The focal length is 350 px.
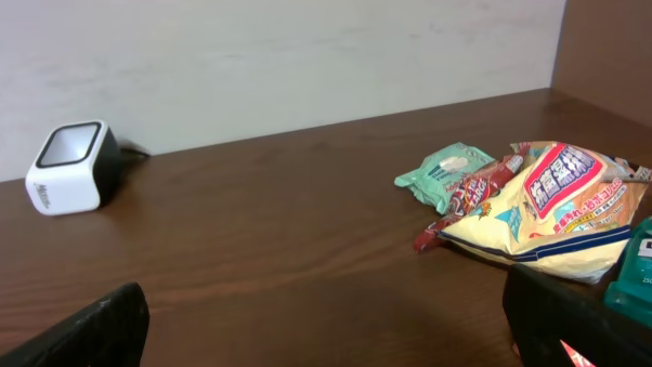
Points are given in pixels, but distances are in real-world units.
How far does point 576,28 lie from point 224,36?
0.562m

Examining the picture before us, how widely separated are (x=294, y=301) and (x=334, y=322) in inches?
1.58

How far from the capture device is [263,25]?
0.500m

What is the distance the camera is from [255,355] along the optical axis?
0.863 ft

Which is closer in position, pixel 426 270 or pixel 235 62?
pixel 426 270

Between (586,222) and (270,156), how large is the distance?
388mm

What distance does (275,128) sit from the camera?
0.581 metres

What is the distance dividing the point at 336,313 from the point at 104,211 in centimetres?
33.8

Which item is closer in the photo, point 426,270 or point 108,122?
point 426,270

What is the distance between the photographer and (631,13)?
49.4cm

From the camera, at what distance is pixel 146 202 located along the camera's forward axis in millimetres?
449

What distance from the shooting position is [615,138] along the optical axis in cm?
48.8

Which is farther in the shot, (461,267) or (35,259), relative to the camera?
(35,259)

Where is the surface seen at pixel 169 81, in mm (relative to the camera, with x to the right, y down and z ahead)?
(-237, -154, 521)

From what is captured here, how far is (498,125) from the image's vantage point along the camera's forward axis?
553 millimetres

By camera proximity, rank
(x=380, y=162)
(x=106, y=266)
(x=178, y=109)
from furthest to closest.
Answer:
1. (x=178, y=109)
2. (x=380, y=162)
3. (x=106, y=266)

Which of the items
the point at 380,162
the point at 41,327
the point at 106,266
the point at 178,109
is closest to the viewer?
the point at 41,327

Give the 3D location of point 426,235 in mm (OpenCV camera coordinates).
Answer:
(95, 49, 338)

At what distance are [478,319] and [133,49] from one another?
1.779 ft

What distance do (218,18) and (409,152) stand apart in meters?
0.332

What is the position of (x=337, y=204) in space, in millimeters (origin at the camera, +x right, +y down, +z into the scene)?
(13, 24, 416)

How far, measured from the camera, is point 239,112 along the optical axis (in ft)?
1.833

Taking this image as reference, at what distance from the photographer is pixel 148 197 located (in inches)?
18.06
